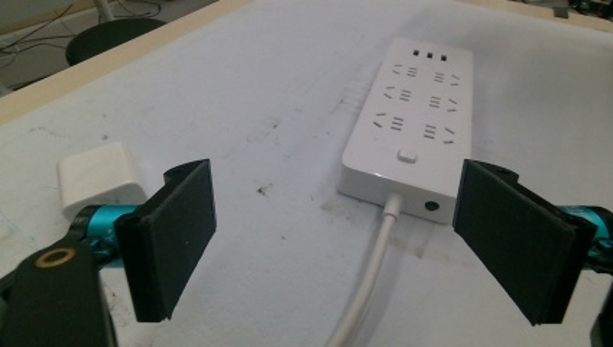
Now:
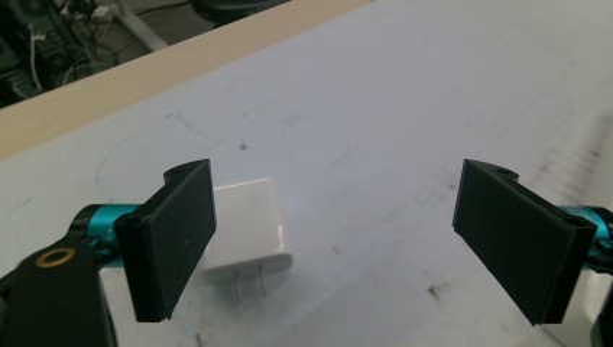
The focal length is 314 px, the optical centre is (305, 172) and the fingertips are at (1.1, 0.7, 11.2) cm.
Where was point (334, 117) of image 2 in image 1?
[183, 102]
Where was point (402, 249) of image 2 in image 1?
[237, 171]
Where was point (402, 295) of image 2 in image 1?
[238, 198]
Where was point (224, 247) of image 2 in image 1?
[79, 190]
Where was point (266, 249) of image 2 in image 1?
[115, 183]
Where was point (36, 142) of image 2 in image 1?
out of view
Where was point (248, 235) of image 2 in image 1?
[100, 179]
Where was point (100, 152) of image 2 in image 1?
out of view
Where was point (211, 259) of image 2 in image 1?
[68, 199]
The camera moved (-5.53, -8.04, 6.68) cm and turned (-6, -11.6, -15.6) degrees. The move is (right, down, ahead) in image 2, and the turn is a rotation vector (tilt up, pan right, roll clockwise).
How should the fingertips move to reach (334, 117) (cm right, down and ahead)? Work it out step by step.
Match in image 1: (183, 102)
Lens distortion: small
Without the rotation = (183, 102) rotated by (6, 11.6, 15.6) degrees = (275, 50)
Parallax in y = 50 - 117 = -67 px
Pixels from centre = 50 - 172 = -122 px
Depth = (focal length · move down - pixels from centre · move ahead) / parallax = (314 · (-8.04) - (-122) · 6.68) / (-67) = (-2524.56 - (-814.96)) / (-67) = -1709.6 / (-67) = 25.5 cm
Right of the camera = (x - centre x) · depth / focal length = (334 - 305) · 25.5 / 314 = 2.4 cm
Down from the camera = (y - centre y) · depth / focal length = (117 - 172) · 25.5 / 314 = -4.5 cm
From the fingertips = (right, down, depth) - fingertips = (2.4, -4.5, 25.5) - (1.1, 0.7, 11.2) = (1.3, -5.2, 14.3) cm
Would the fingertips close on that exact spot? no
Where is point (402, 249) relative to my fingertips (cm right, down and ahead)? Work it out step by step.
Match in image 1: (237, 171)
Lens distortion: small
Without the rotation = (237, 171) rotated by (6, 11.6, 15.6) degrees = (308, 129)
Parallax in y = 129 - 249 = -120 px
Pixels from centre = 129 - 172 = -43 px
Depth = (focal length · move down - pixels from centre · move ahead) / parallax = (314 · (-8.04) - (-43) · 6.68) / (-120) = (-2524.56 - (-287.24)) / (-120) = -2237.32 / (-120) = 18.6 cm
Right of the camera = (x - centre x) · depth / focal length = (402 - 305) · 18.6 / 314 = 5.7 cm
Down from the camera = (y - centre y) · depth / focal length = (249 - 172) · 18.6 / 314 = 4.6 cm
From the fingertips = (right, down, depth) - fingertips = (5.7, 4.6, 18.6) - (1.1, 0.7, 11.2) = (4.6, 3.9, 7.4) cm
Would the fingertips close on that exact spot? no
